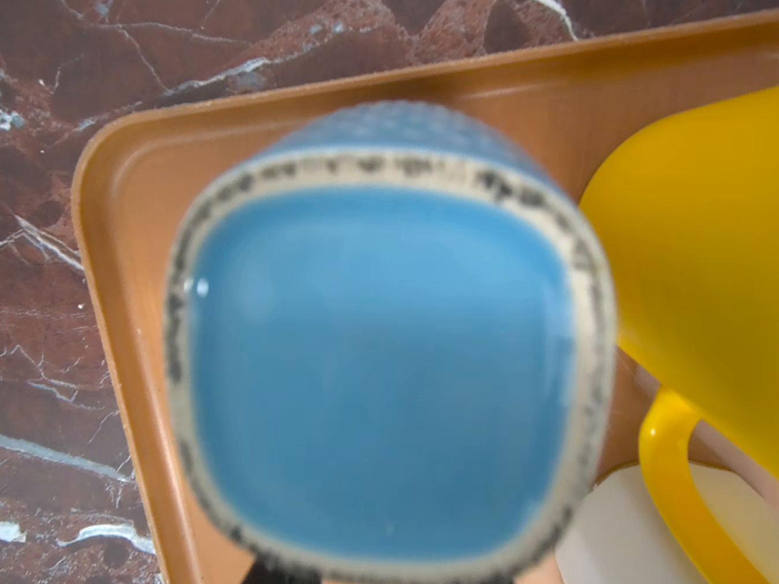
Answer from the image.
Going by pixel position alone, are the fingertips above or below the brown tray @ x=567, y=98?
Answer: below
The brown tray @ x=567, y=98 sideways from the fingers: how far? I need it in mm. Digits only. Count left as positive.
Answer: -65
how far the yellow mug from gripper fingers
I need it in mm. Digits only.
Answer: 93
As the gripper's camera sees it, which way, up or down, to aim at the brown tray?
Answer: up
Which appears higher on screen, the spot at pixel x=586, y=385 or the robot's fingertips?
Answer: the spot at pixel x=586, y=385
